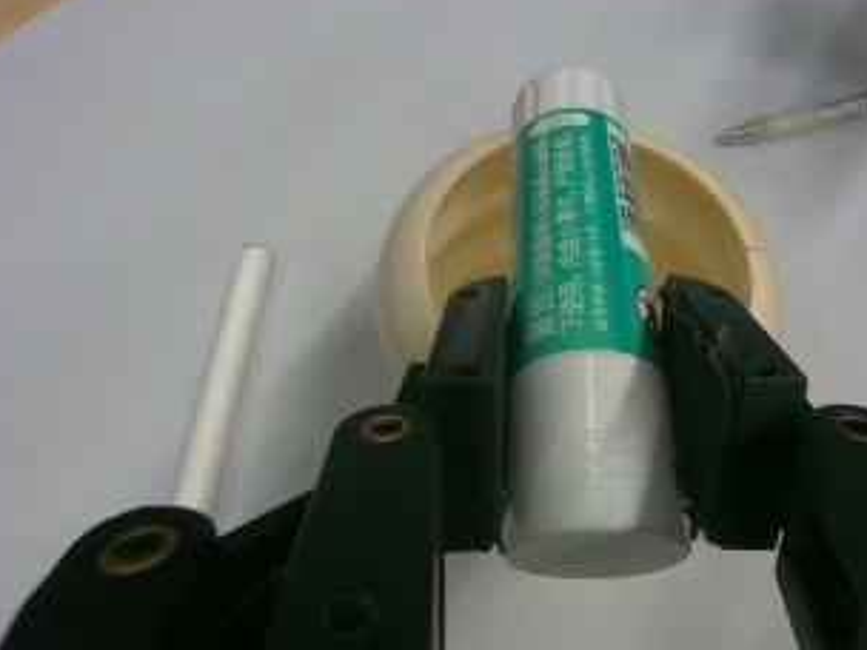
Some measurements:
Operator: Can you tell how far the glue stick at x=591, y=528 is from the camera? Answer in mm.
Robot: 80
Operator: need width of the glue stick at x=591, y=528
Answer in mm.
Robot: 23
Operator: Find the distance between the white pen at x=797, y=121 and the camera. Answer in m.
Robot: 0.300
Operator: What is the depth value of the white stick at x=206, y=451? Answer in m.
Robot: 0.211
